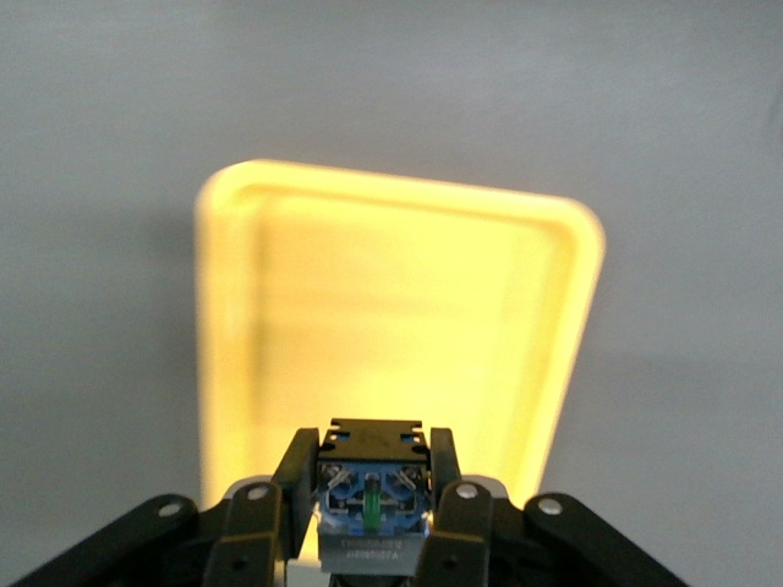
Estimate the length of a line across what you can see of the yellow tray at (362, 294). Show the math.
True span ≈ 27.2 cm
Edges: (200, 333), (580, 333)
Apparent span = 580 − 200 = 380 px
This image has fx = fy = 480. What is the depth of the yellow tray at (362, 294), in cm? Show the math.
Depth = focal length × true span / apparent span = 480 × 27.2 / 380 = 34.4 cm
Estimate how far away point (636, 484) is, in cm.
40.6
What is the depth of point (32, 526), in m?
0.44
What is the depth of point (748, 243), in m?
0.34
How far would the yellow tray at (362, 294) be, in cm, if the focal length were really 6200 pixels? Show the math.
Depth = focal length × true span / apparent span = 6200 × 27.2 / 380 = 443.8 cm
